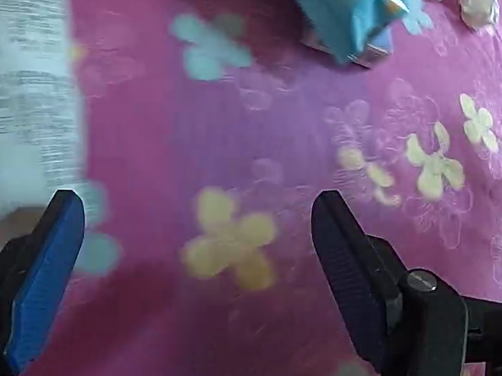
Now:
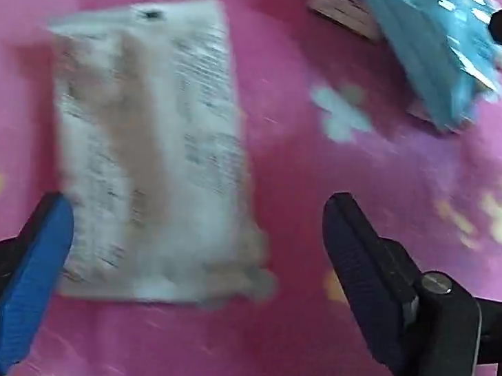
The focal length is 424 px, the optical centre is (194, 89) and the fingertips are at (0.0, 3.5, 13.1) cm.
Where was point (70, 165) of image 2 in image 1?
out of view
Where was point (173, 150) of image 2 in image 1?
out of view
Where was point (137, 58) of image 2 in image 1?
out of view
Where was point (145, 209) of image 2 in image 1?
out of view
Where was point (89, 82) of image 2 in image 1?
out of view
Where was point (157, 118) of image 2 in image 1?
out of view
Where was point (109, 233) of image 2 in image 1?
out of view
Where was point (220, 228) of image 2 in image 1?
[27, 183]
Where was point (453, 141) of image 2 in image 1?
[361, 77]
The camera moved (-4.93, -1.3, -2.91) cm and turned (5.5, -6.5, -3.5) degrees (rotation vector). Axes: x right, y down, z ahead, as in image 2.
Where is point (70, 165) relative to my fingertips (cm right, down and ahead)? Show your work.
In image 1: out of view, so can't triangulate
Depth by eye ≈ 16.4 cm
Right of the camera ≈ -5.0 cm
Down from the camera ≈ 3.1 cm
Offset = (right, down, depth) - fingertips = (-5.0, 3.1, 16.4) - (0.0, 3.5, 13.1) = (-5.0, -0.4, 3.3) cm
Would the fingertips close on that exact spot? no
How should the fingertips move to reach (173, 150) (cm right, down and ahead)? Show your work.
In image 1: out of view, so can't triangulate
Depth by eye ≈ 16.9 cm
Right of the camera = (x - centre x) × depth / focal length = (173 - 194) × 16.9 / 424 = -0.8 cm
Down from the camera = (y - centre y) × depth / focal length = (150 - 89) × 16.9 / 424 = 2.4 cm
Offset = (right, down, depth) - fingertips = (-0.8, 2.4, 16.9) - (0.0, 3.5, 13.1) = (-0.8, -1.1, 3.8) cm
Would the fingertips close on that exact spot? no
